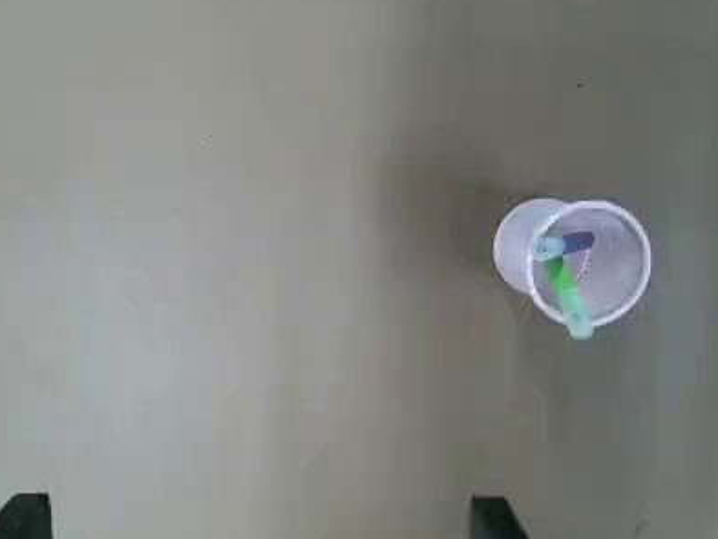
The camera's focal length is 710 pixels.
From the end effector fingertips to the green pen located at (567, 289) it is 16.2 in.
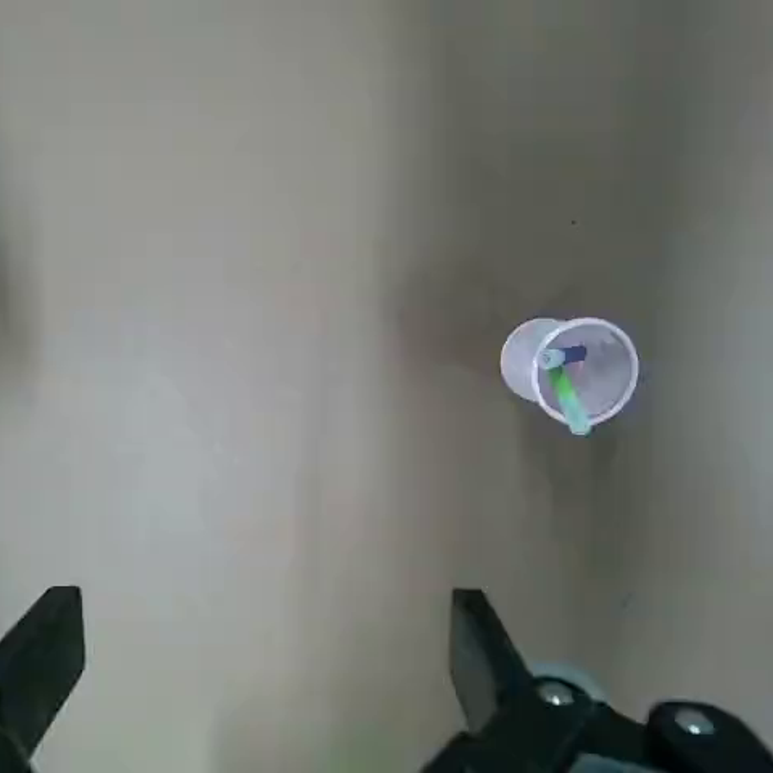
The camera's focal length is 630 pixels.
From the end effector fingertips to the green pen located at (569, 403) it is 17.4 in.
